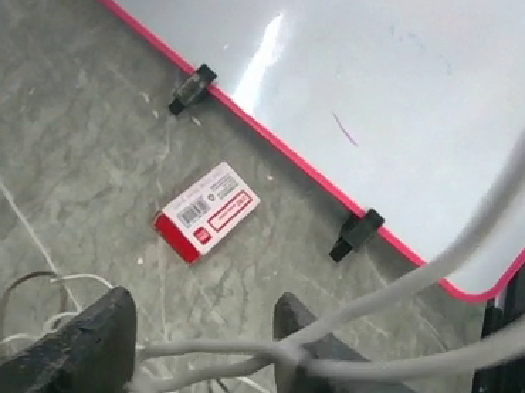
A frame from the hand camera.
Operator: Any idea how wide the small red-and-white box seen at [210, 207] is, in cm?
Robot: Looks like 3.7cm.
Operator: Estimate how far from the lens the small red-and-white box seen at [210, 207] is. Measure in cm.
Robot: The depth is 38.5cm.
